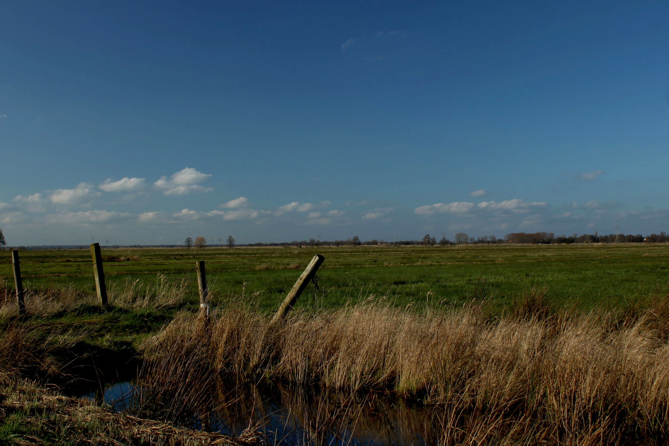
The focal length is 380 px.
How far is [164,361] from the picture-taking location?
22.7 ft

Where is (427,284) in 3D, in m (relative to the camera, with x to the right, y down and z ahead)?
(5.81, 3.86, 24.10)

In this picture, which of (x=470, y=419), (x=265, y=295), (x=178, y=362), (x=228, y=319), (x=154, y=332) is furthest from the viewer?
(x=265, y=295)

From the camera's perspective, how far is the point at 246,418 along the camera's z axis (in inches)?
262

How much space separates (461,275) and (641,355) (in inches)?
929

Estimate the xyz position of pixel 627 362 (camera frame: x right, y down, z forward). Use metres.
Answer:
(5.01, 2.39, 6.54)

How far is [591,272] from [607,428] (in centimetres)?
2995

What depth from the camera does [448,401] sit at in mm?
6199

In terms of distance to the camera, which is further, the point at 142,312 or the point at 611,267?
the point at 611,267

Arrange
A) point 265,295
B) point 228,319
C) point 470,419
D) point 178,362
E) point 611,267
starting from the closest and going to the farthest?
1. point 470,419
2. point 178,362
3. point 228,319
4. point 265,295
5. point 611,267

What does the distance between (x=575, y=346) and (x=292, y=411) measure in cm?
501

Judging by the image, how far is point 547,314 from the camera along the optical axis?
10779 mm

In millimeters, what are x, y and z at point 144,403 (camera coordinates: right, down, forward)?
(-2828, 2693, 5762)

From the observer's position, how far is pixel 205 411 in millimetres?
6478

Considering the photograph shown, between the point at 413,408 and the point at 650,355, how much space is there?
467cm

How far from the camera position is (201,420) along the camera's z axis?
6028mm

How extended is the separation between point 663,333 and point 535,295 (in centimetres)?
296

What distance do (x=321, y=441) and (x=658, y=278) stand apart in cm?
2838

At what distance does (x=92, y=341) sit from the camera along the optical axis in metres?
9.59

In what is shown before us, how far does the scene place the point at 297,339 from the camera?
8.30 m

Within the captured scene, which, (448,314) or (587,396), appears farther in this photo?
(448,314)

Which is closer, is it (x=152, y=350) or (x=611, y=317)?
(x=152, y=350)

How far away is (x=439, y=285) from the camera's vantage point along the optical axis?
23.1 meters
